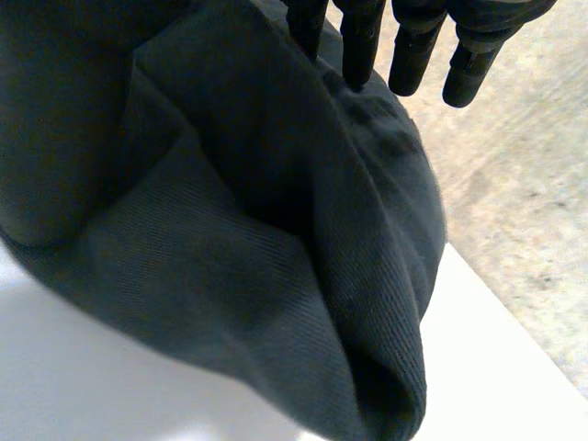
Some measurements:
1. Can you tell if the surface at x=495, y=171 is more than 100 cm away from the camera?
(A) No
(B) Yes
(A)
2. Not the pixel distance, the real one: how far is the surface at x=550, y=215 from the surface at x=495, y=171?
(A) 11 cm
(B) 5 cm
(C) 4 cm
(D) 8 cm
(A)
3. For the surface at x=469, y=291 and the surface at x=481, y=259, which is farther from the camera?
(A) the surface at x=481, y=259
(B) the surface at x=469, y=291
(A)
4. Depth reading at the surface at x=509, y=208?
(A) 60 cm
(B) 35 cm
(A)
